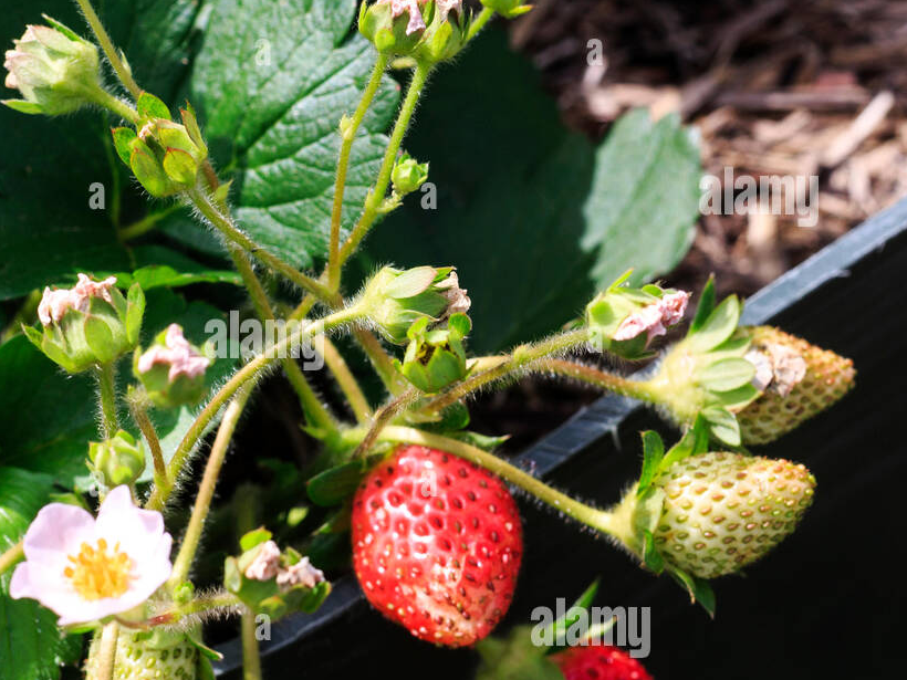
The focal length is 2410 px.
gripper aperture needed for the unripe green strawberry at pixel 728,510? A rough figure will do. Write numbers in words.
=> Seventeen millimetres
How distant is the unripe green strawberry at pixel 728,510 from the serrated green leaf at pixel 287,108? A rough figure will do. Write numbers in words.
=> One hundred millimetres
The unripe green strawberry at pixel 728,510, length end to end? A rough figure will do. Write numbers in words.
=> Twenty-four millimetres
